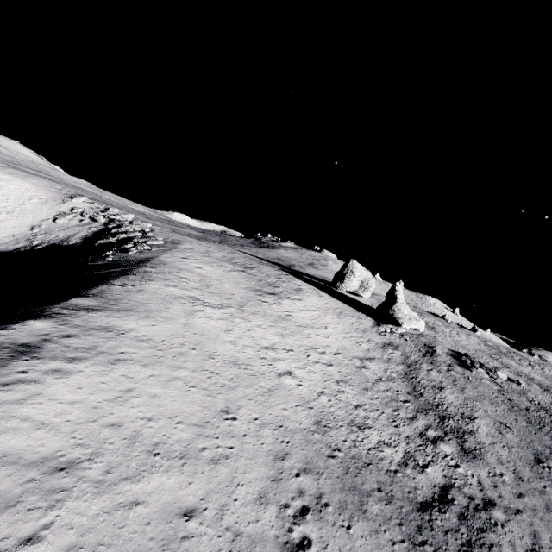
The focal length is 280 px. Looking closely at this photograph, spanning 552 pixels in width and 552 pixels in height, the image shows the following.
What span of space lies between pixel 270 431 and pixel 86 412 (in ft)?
28.8

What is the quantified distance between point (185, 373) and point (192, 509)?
7404 millimetres

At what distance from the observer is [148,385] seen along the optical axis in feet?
44.9

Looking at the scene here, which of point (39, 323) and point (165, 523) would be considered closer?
point (165, 523)

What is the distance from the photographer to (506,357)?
42750 mm

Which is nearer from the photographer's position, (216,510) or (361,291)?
(216,510)

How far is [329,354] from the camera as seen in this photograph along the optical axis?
27094 millimetres

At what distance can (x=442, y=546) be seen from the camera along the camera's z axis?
40.0 feet

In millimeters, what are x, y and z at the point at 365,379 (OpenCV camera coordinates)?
(8086, 9414, 25000)

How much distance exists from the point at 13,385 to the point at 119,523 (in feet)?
21.8

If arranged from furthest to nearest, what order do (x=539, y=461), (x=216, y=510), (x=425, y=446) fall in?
(x=539, y=461)
(x=425, y=446)
(x=216, y=510)

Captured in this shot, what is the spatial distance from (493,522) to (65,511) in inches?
771

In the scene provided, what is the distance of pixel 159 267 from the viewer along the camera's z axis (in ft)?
96.1

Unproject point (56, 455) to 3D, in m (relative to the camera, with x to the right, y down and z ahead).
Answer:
(-7.05, 5.77, 8.86)

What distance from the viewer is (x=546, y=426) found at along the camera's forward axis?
25047 mm

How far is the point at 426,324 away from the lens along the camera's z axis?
4694cm

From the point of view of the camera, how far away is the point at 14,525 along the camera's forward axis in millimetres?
6922

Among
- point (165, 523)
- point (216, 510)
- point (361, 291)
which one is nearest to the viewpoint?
point (165, 523)

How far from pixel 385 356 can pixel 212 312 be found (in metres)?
19.5

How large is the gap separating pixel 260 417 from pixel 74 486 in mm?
9053

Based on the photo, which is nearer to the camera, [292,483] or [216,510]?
[216,510]

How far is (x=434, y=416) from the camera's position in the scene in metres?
22.8

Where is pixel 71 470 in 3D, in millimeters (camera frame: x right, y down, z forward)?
(-6442, 6116, 8680)
